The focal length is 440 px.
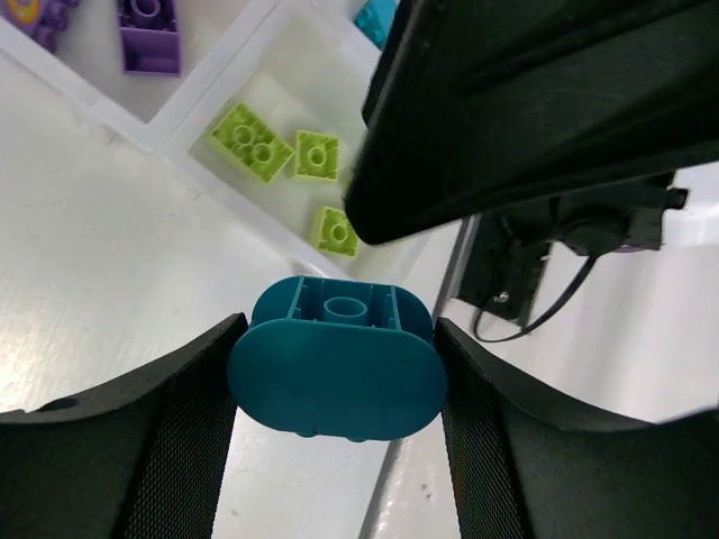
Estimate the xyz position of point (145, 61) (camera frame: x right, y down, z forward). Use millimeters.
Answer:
(-128, -128, 263)

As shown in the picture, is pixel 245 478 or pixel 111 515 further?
pixel 245 478

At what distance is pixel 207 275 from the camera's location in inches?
11.66

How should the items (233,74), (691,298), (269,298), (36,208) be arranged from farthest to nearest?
(691,298) > (36,208) > (233,74) > (269,298)

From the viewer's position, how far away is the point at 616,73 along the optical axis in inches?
2.79

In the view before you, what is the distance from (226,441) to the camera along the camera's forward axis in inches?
4.94

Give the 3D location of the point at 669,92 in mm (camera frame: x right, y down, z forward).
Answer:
(49, -29, 69)

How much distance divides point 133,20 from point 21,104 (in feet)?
0.266

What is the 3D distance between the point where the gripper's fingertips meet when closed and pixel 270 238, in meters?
0.105

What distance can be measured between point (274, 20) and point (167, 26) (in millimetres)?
63

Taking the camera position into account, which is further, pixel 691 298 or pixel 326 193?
pixel 691 298

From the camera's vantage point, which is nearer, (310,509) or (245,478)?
(245,478)

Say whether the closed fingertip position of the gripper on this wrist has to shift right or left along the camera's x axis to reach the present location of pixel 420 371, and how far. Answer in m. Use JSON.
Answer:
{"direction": "right", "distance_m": 0.022}

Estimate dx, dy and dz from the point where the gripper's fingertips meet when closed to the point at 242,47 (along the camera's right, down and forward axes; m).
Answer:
(-0.054, -0.134, 0.076)

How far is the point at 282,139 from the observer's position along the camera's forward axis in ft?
0.954

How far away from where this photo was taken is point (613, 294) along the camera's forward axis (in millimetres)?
495

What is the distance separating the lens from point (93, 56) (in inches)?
10.31

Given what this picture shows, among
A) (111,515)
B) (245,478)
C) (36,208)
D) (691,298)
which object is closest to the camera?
(111,515)

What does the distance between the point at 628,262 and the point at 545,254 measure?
13.9cm

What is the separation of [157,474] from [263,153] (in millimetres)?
239

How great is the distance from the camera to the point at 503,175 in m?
0.084

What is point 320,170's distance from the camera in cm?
30.9

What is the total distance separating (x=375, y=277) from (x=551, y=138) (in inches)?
9.32

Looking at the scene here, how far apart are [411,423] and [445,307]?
0.897 ft

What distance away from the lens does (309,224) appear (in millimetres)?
322

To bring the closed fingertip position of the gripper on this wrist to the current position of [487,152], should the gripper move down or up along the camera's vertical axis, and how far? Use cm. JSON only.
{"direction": "up", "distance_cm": 4.0}

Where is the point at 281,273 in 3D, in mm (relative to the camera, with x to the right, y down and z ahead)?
(-55, 1, 318)
